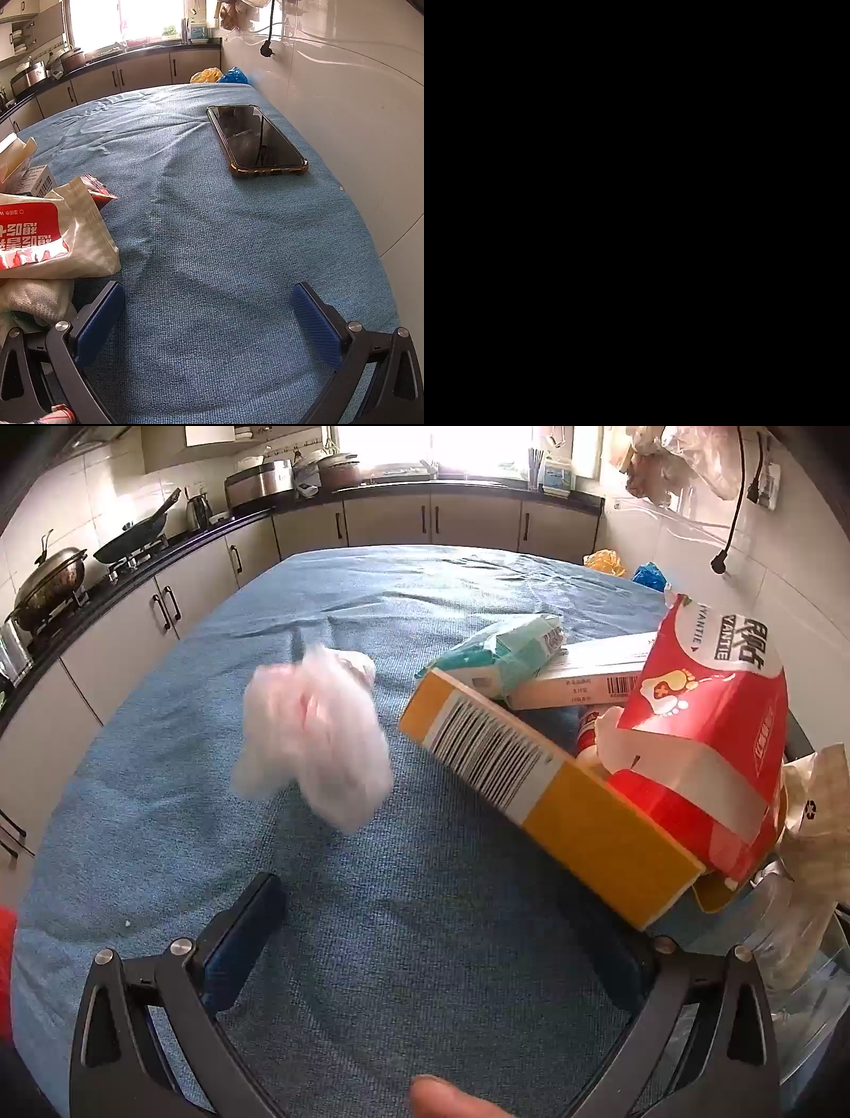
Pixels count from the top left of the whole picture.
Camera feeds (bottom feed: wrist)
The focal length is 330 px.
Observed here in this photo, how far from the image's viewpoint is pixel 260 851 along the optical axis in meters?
0.117

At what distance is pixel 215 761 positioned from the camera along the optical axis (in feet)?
0.478

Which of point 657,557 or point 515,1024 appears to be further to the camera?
point 657,557

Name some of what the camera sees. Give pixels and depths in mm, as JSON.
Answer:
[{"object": "blurred white plastic wad", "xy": [314, 740], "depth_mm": 94}, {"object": "blue cloth", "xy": [425, 958], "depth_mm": 96}]

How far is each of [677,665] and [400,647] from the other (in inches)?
6.44

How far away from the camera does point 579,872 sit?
0.081 meters

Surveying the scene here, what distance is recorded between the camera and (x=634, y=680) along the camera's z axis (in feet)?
0.383

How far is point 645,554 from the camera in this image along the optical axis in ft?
2.086

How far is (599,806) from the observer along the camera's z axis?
0.256ft

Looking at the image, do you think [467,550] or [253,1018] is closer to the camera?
[253,1018]

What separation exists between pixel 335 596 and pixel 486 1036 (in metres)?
0.330

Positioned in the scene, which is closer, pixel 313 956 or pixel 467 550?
pixel 313 956

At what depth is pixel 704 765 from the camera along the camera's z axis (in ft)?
0.219

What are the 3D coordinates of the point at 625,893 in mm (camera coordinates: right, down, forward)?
(54, 30, 72)

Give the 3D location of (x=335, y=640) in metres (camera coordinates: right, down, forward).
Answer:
(-0.062, -0.098, 0.210)

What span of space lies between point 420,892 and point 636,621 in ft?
1.075

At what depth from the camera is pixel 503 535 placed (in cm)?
103.3

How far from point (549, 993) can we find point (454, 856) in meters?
0.062
